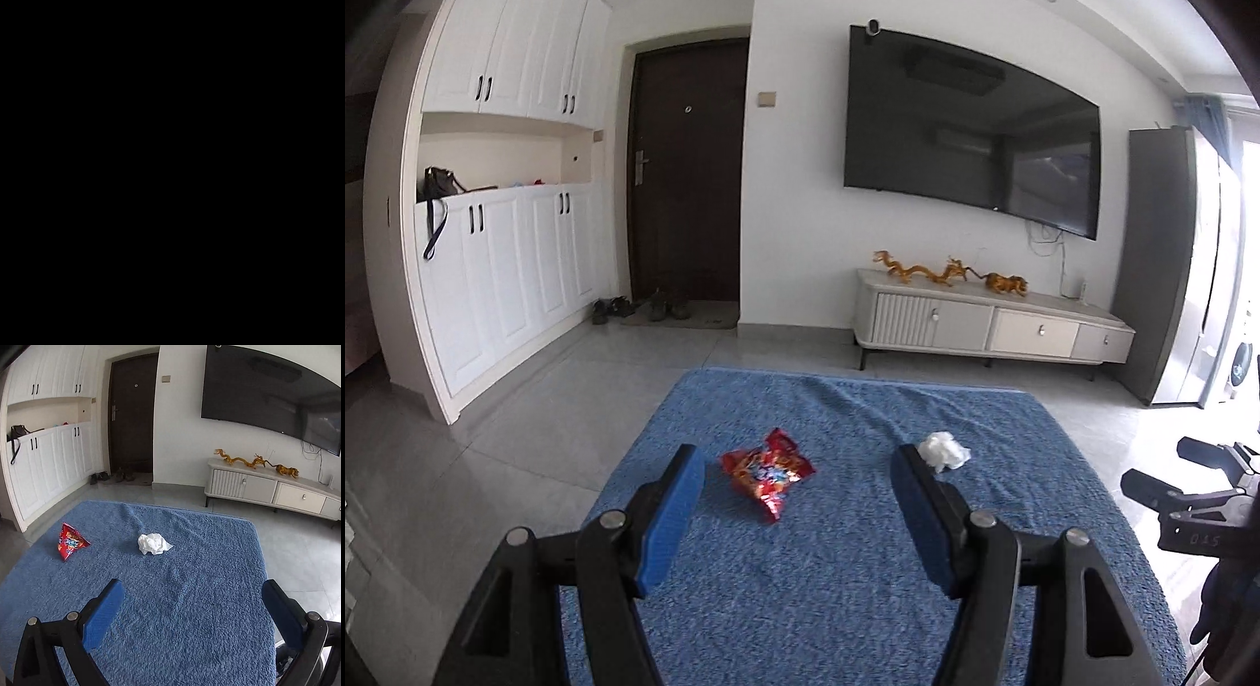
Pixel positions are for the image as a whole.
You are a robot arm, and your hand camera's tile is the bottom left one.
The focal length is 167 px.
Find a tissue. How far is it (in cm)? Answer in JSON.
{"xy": [154, 543], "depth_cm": 32.7}
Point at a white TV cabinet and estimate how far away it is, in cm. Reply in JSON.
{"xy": [277, 491], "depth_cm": 133.1}
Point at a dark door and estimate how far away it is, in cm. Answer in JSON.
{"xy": [132, 415], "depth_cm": 178.2}
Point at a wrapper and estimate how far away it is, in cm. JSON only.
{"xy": [70, 543], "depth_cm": 30.0}
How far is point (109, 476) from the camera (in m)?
2.100
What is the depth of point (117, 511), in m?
0.465
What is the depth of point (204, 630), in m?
0.214
